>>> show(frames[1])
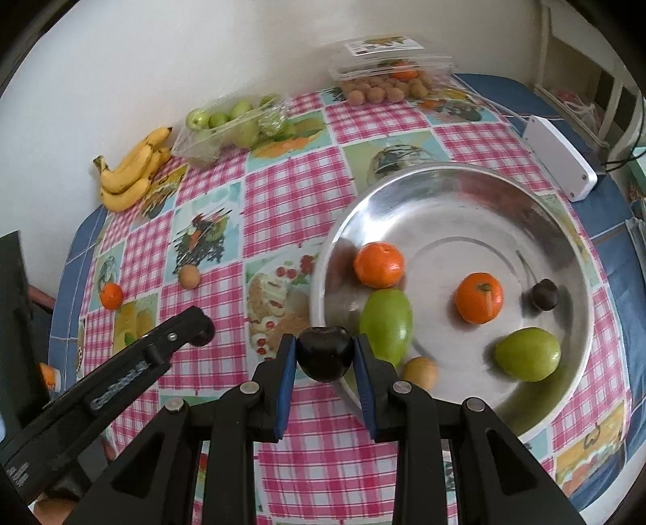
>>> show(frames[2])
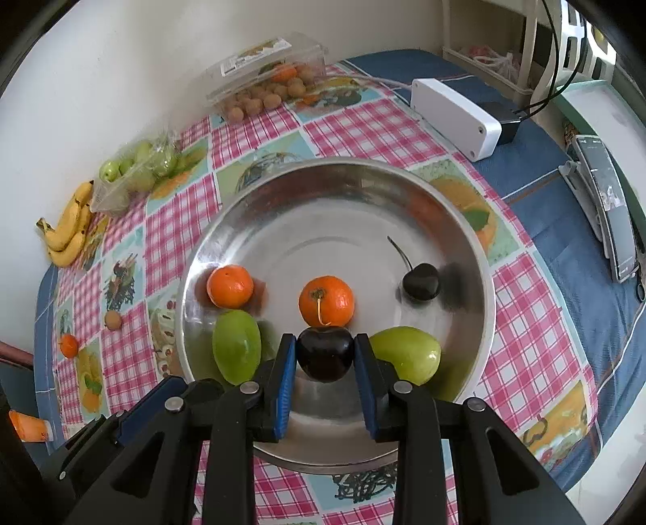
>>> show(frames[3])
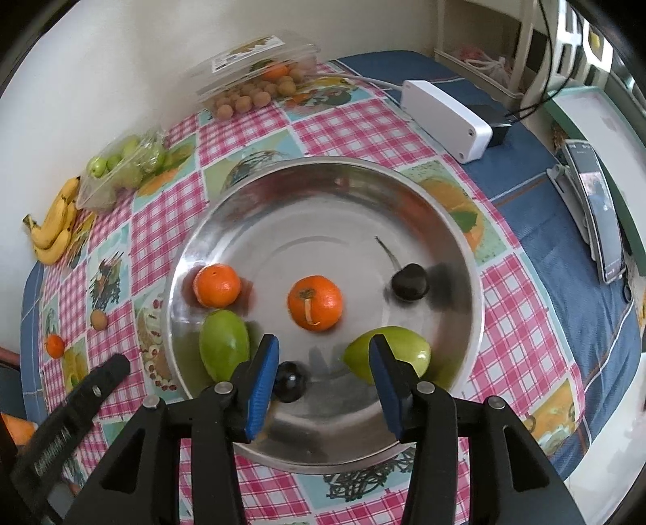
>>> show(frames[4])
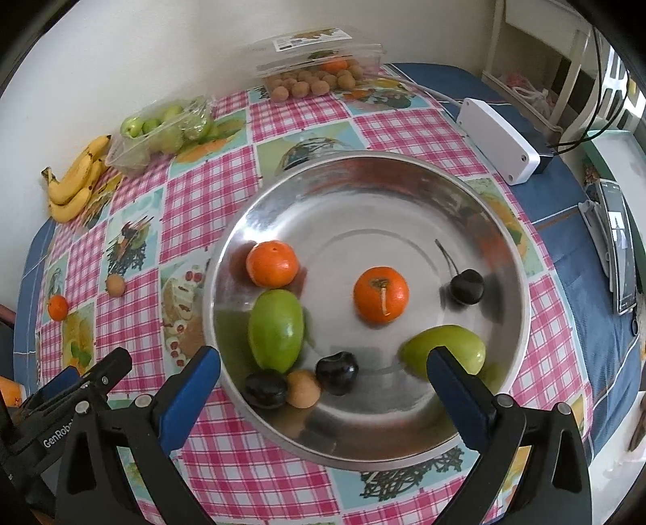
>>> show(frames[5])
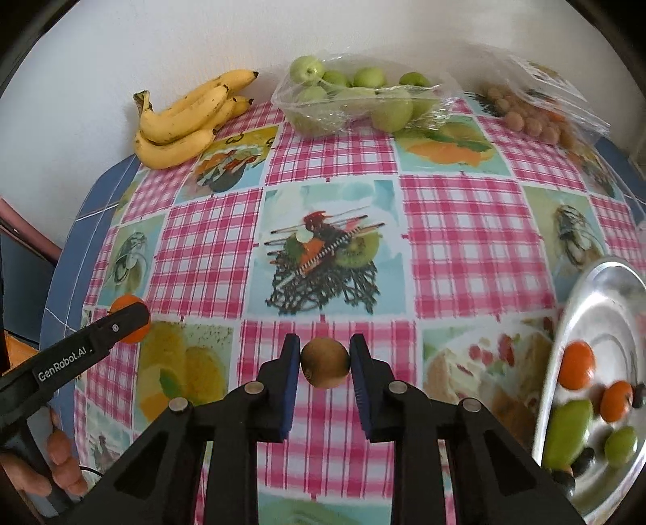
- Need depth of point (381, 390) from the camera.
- 7.7 centimetres.
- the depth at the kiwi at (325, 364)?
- 10.9 centimetres.
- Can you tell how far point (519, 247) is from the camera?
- 14.7 centimetres.
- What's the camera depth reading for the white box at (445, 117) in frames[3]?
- 18.6 centimetres.
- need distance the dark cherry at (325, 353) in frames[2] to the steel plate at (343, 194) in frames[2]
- 13.9 centimetres.
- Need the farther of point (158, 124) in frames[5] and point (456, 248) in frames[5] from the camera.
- Point (158, 124) in frames[5].
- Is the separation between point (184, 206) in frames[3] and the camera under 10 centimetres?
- No.
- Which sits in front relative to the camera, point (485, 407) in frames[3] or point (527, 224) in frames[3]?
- Point (485, 407) in frames[3].
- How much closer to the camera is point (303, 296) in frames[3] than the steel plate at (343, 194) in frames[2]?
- 4.8 centimetres.
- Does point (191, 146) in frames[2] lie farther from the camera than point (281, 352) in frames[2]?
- Yes.
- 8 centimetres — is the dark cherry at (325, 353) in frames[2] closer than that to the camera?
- No.
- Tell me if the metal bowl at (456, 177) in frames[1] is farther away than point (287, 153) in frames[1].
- No.
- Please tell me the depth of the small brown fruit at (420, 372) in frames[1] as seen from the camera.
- 14.2 centimetres.
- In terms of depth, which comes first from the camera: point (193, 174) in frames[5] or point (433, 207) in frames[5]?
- Point (433, 207) in frames[5].
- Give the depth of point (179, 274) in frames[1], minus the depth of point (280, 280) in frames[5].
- 4.4 centimetres.
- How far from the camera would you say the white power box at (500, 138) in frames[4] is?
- 18.1 centimetres.
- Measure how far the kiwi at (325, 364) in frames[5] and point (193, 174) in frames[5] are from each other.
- 27.3 centimetres.
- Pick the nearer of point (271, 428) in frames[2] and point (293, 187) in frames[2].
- Point (271, 428) in frames[2].
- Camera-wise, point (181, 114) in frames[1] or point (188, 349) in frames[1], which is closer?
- Point (188, 349) in frames[1].
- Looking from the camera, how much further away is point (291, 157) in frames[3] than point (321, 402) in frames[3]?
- 7.8 centimetres.
